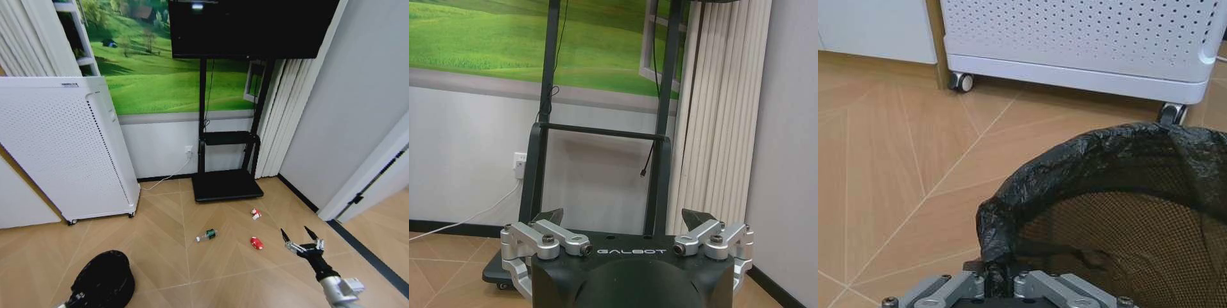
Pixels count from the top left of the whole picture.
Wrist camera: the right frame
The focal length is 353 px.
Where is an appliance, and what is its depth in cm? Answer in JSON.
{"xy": [1075, 20], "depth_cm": 63.8}
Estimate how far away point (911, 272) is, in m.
0.519
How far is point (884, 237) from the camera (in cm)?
57.6
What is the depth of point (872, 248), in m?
0.561
